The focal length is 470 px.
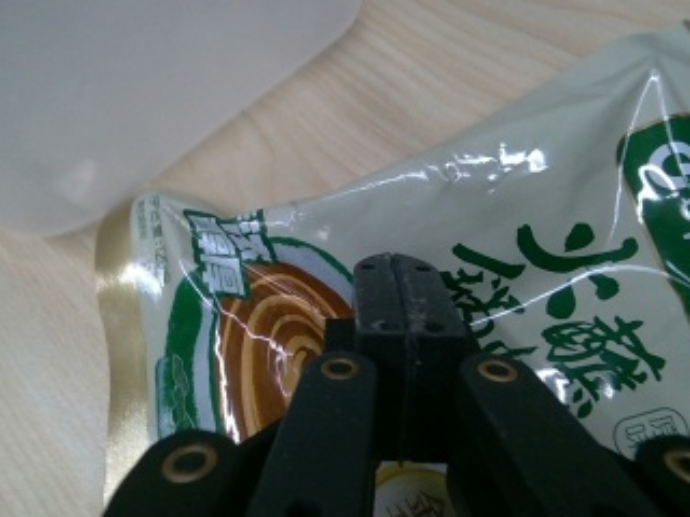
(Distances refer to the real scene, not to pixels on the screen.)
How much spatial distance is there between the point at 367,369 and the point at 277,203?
0.07 m

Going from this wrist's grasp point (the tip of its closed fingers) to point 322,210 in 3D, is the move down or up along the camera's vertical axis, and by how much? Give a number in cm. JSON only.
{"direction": "up", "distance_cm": 2.0}

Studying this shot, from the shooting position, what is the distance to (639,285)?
4.24 inches

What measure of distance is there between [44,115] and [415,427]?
12.8 cm

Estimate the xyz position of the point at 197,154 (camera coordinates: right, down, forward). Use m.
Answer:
(-0.044, -0.031, 0.140)

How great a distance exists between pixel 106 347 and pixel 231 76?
8.5 cm

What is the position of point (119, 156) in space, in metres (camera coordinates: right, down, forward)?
(-0.066, -0.030, 0.137)

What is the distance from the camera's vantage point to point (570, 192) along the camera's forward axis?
116mm

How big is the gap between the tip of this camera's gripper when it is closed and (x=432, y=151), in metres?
0.04

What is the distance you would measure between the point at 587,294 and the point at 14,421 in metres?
0.14

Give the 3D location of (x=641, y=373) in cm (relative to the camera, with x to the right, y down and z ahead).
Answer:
(6.5, 2.5, 10.2)

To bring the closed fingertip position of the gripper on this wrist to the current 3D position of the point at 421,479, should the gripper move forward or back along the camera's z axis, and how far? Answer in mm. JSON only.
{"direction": "back", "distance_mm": 34}

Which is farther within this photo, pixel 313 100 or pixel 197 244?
pixel 313 100

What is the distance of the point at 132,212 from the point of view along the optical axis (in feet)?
0.40

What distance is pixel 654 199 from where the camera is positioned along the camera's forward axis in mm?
115

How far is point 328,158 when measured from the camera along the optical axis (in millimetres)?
136

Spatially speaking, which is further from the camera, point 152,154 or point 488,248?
point 152,154

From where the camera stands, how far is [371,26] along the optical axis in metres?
0.15

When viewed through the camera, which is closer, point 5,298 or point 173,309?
point 173,309

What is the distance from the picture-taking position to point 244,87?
142mm

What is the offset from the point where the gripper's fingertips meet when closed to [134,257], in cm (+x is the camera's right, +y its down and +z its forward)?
(-6.1, -0.9, 0.3)

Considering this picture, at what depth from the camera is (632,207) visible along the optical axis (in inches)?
4.51

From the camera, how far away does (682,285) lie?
0.11m

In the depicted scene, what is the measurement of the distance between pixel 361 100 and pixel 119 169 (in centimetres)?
7.5

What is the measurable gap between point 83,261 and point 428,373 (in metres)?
0.10
